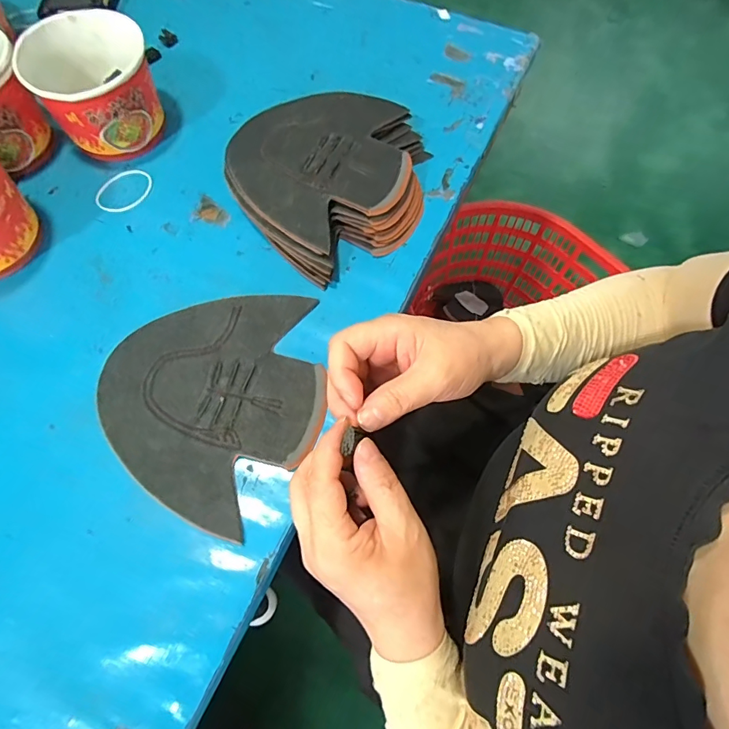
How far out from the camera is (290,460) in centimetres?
32.6

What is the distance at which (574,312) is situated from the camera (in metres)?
0.323

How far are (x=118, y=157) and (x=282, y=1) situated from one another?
34.4cm

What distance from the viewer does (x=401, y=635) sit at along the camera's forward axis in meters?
0.232

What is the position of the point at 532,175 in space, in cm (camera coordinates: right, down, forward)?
(59.5, -67.0, 154.0)

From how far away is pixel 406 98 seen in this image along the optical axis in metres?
0.508

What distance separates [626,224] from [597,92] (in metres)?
0.550

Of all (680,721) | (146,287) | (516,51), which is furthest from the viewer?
(516,51)

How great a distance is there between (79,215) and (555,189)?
5.095 ft

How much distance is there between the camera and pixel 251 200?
1.318ft

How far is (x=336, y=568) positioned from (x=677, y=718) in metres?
0.146

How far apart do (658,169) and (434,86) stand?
1.479 meters

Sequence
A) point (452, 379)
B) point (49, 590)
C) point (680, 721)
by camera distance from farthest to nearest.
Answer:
point (49, 590) → point (452, 379) → point (680, 721)

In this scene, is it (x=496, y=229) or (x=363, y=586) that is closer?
(x=363, y=586)

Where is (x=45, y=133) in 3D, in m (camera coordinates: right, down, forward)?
(-0.334, -0.241, 0.455)

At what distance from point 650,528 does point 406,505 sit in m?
0.115

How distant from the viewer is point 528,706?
0.192m

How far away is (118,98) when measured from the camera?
0.408 m

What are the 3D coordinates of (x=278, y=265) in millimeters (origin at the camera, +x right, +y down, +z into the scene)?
(-80, -93, 407)

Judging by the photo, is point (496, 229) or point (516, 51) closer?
point (516, 51)

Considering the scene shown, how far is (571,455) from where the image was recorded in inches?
9.18

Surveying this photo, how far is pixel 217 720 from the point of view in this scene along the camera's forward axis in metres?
0.868

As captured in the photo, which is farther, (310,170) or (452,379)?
(310,170)
